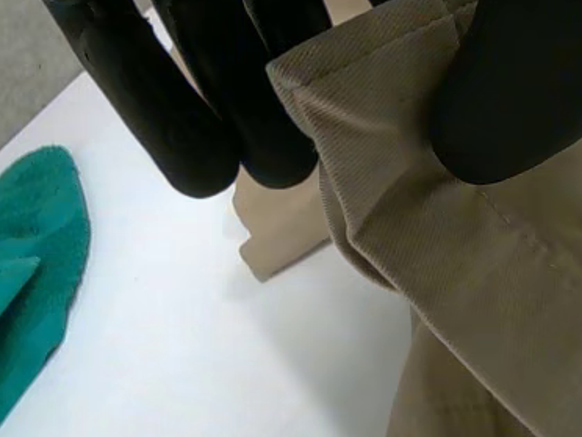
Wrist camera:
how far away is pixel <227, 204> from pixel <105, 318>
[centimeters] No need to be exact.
about 9 centimeters
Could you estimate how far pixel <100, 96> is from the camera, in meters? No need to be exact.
about 0.59 meters
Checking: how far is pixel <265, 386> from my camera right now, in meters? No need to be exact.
about 0.27 meters
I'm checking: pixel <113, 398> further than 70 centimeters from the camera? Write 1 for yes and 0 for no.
0
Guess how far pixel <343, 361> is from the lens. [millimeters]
about 251 millimeters
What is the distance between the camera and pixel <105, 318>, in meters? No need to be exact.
about 0.36 meters
